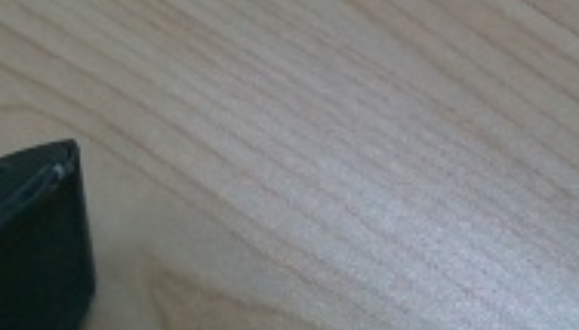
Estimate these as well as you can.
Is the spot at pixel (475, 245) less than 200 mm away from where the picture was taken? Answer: Yes.
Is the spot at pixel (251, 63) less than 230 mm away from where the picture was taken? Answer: Yes.
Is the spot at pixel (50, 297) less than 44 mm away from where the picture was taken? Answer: No.
